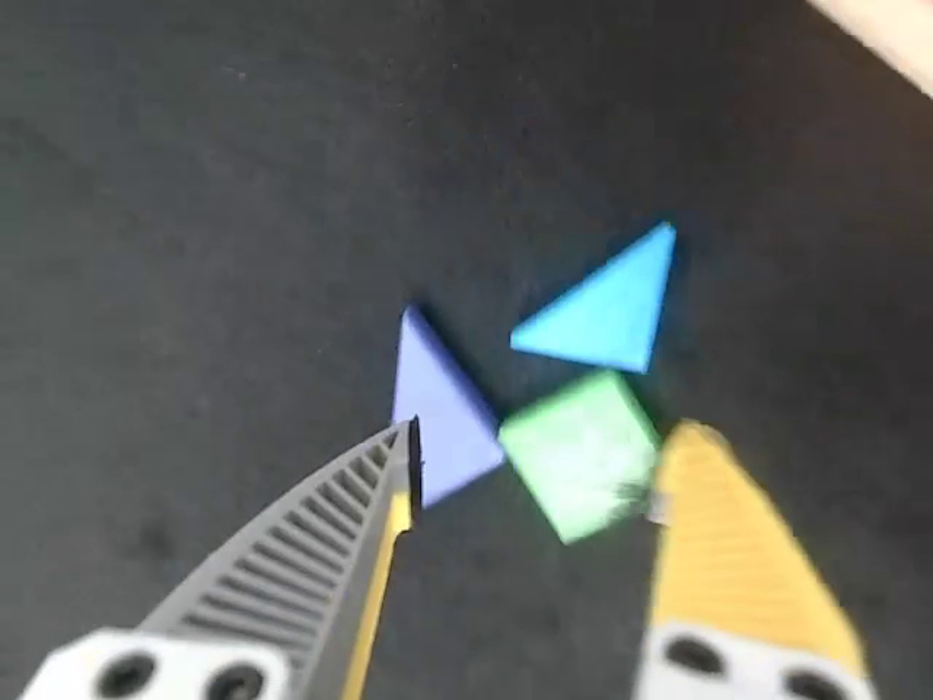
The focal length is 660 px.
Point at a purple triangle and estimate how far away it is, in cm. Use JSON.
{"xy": [440, 413], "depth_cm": 17.8}
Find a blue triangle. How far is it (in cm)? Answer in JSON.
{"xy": [605, 309], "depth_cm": 15.7}
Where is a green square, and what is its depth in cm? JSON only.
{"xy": [582, 457], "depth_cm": 16.3}
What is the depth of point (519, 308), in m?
0.17
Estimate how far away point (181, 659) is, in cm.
7.1
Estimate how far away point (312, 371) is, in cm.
19.4
